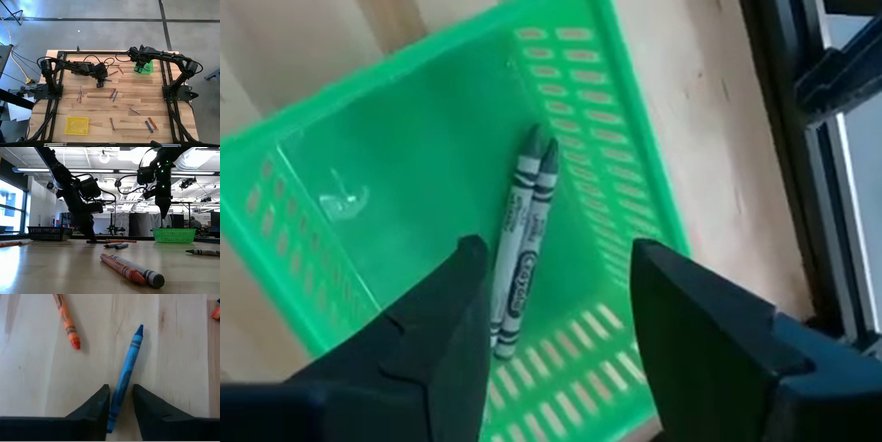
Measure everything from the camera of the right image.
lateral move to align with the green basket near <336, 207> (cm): 7.2 left
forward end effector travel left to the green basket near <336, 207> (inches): 3.3
